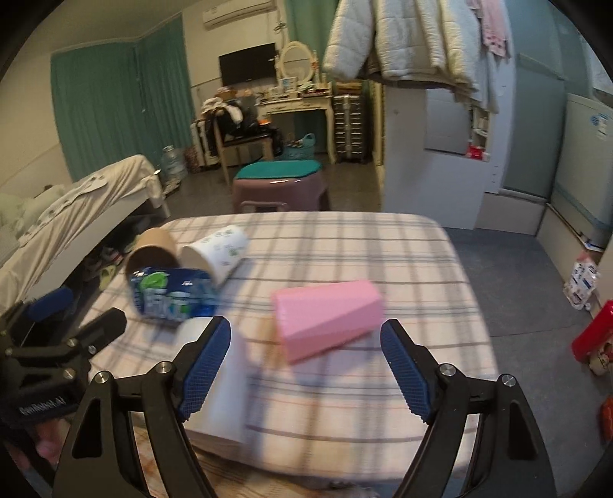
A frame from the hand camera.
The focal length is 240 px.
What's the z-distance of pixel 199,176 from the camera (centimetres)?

About 252.5 cm

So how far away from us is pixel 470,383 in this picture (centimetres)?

About 6.3 cm

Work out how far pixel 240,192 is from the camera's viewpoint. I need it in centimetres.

About 79.6 cm

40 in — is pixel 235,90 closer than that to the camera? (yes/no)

No

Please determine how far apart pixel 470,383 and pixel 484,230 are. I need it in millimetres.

About 1562 mm

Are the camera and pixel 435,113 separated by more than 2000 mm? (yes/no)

No

